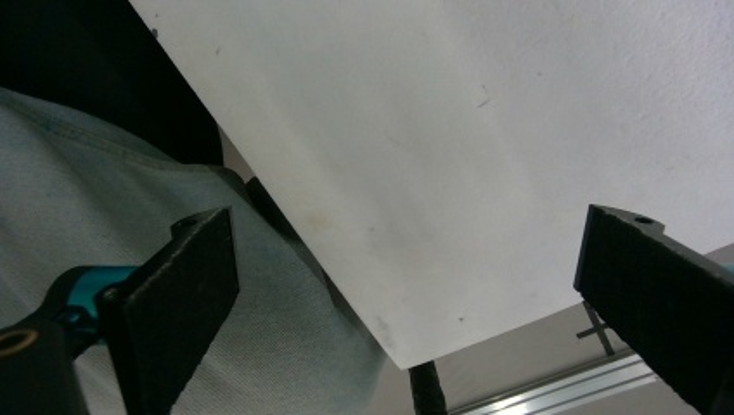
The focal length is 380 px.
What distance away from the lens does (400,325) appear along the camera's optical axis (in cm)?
17.8

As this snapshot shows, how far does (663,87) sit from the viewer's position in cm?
13.4

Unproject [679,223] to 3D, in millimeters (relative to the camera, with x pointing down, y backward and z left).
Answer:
(7, -151, -127)

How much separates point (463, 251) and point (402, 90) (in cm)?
7.2

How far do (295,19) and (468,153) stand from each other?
81mm

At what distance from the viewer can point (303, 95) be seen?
0.474 ft

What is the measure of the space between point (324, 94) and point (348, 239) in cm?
6.1

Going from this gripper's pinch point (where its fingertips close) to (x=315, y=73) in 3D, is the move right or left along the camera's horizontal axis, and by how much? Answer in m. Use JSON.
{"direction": "left", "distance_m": 0.028}

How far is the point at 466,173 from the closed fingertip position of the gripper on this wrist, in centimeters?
5.3

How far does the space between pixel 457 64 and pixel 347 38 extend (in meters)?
0.04

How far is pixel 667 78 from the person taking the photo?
0.436ft

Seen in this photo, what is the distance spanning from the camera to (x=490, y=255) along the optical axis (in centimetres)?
16.2

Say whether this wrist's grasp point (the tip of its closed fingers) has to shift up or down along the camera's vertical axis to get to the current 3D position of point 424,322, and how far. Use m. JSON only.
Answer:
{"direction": "down", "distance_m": 0.048}

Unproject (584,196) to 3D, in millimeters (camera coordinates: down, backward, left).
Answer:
(-4, -150, -87)

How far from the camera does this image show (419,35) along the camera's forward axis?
134 mm

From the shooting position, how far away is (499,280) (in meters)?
0.17

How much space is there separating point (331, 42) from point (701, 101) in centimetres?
13.5

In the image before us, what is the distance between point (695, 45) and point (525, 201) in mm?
76

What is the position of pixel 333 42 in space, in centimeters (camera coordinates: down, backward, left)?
(-6.0, -13.7, 1.2)

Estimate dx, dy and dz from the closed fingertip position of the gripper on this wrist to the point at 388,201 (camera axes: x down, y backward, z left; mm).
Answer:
(-9, -44, 0)

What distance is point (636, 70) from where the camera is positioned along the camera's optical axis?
0.13m

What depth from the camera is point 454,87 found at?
0.14m
